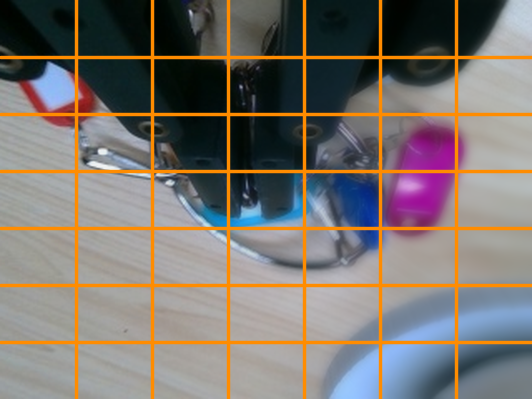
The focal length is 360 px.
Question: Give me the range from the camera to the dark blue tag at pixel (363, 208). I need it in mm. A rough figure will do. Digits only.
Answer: 121

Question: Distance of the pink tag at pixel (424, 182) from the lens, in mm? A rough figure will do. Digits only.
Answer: 133

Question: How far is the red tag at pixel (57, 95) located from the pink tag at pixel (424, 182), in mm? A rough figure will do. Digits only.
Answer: 134

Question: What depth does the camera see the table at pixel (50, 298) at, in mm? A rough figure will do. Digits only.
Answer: 189

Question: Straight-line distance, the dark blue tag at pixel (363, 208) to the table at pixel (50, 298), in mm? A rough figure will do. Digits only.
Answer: 170

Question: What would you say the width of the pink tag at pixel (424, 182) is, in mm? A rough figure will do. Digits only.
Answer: 23

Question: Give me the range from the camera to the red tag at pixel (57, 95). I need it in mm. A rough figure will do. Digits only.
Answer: 125

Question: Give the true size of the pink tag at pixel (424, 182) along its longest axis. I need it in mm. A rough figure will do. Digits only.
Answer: 44

